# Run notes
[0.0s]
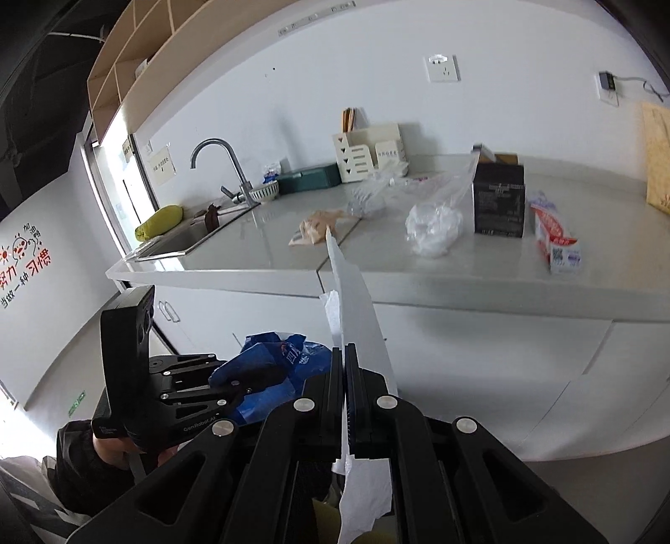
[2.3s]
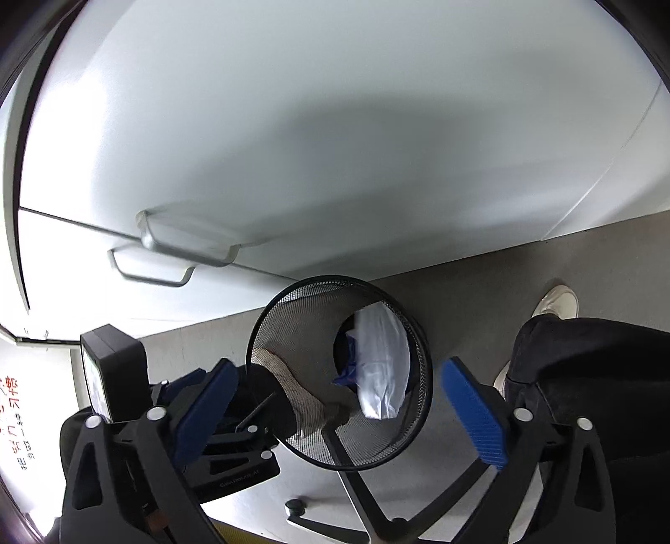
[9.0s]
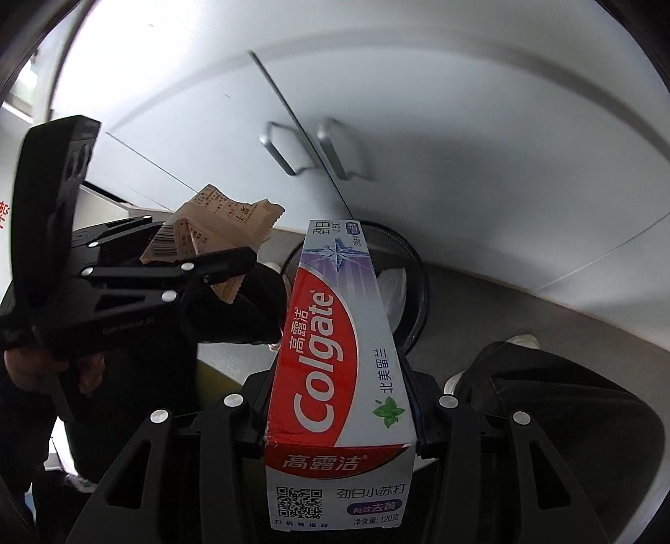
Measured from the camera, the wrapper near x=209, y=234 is 14 centimeters away.
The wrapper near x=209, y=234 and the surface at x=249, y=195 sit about 39 centimeters from each other.
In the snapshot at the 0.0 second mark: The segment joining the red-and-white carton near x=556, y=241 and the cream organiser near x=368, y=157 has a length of 62 centimeters.
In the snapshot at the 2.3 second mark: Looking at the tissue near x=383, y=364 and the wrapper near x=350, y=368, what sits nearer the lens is the tissue.
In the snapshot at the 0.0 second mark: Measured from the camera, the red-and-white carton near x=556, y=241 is 22 centimeters away.
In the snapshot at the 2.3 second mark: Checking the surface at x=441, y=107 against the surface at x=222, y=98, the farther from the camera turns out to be the surface at x=441, y=107.
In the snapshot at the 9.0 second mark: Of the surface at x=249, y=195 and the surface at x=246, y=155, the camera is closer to the surface at x=246, y=155.
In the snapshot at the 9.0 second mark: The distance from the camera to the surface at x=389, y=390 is 8 centimeters.
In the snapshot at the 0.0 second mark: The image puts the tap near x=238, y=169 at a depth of 85 centimeters.
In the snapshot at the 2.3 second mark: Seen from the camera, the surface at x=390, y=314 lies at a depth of 42 centimeters.
